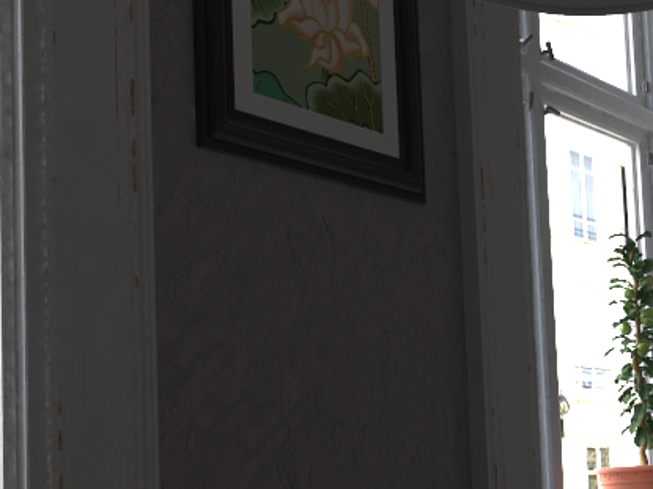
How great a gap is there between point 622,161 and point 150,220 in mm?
9916

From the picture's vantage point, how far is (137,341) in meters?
1.85

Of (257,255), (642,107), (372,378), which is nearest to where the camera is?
(257,255)

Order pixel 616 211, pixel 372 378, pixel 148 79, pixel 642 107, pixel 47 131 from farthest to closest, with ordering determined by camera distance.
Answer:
1. pixel 616 211
2. pixel 642 107
3. pixel 372 378
4. pixel 148 79
5. pixel 47 131

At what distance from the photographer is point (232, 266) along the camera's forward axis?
6.72ft

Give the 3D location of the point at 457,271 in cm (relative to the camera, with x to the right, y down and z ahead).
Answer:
(23, 5, 247)

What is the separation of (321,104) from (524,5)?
1001 mm

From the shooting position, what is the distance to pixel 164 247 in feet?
6.42

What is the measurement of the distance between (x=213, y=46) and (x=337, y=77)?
28 centimetres

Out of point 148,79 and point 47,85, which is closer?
point 47,85

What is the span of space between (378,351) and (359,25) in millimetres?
537

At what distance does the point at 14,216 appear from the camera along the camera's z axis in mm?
1773

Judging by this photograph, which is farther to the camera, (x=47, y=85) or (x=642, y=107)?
(x=642, y=107)

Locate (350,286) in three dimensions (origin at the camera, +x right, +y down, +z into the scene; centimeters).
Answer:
(4, 7, 224)

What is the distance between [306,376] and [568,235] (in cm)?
867

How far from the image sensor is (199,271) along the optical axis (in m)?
2.00

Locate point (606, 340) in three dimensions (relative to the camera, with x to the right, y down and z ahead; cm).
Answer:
(219, 74, 1080)

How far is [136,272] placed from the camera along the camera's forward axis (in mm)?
1867

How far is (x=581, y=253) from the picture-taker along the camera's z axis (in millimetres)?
10696

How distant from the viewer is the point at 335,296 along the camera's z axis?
87.1 inches

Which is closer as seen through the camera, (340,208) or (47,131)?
(47,131)

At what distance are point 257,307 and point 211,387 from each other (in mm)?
154

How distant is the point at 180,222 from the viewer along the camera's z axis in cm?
199
